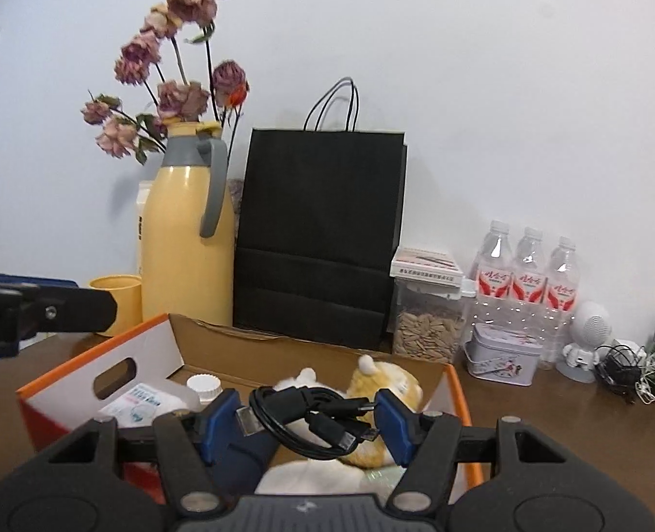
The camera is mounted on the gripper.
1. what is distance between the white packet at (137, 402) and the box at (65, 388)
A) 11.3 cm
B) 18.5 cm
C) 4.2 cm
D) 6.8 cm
D)
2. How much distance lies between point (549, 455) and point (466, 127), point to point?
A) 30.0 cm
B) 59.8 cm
B)
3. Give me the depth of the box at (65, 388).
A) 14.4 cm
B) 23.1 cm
B)
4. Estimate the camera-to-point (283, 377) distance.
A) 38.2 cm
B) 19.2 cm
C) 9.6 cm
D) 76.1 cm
A)
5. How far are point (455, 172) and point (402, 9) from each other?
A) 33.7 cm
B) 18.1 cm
A)
